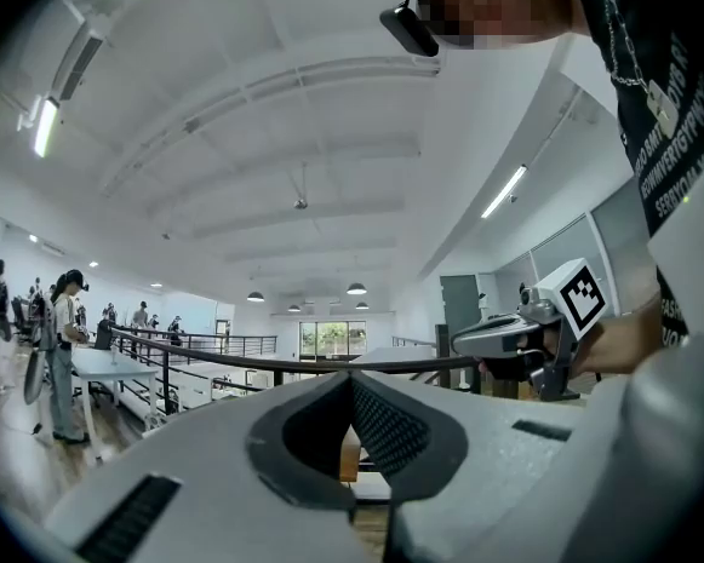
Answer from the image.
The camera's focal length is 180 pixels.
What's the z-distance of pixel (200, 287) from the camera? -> 15.2 ft.
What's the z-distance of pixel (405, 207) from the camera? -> 12.2 ft.
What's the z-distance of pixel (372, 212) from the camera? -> 12.4 ft.
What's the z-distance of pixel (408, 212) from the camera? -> 11.4 ft.
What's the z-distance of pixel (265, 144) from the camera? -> 7.1 ft.
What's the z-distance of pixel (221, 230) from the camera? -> 13.1 ft.
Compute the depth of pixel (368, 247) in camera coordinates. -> 17.0 ft.
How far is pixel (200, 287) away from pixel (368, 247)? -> 17.3 ft.
